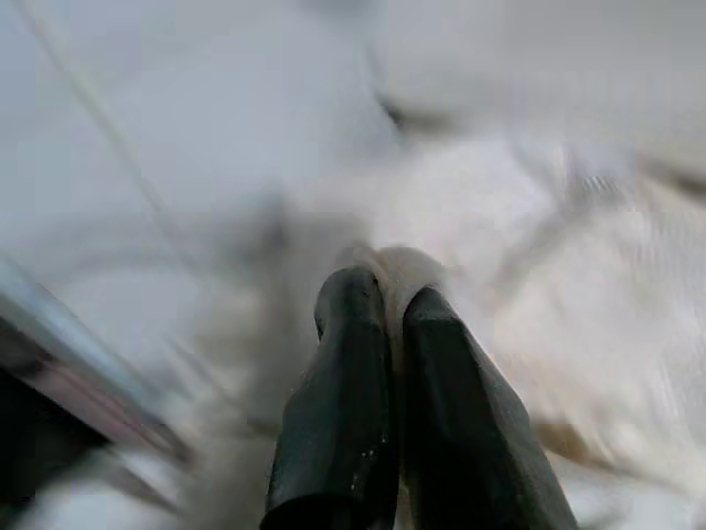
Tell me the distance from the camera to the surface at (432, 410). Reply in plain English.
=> 2.4 in, roughly.
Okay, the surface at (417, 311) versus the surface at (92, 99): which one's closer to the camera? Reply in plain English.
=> Closer: the surface at (417, 311)
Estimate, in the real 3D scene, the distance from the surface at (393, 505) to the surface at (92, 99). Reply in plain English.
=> 9.1 in
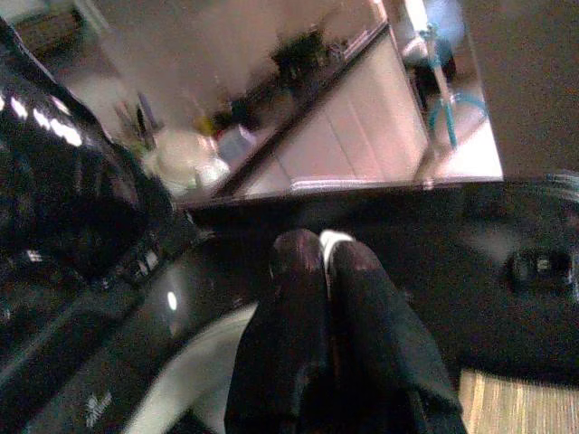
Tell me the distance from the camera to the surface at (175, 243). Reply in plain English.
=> 17.3 in, roughly.
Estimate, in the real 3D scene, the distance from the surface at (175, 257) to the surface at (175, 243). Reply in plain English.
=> 0.7 in
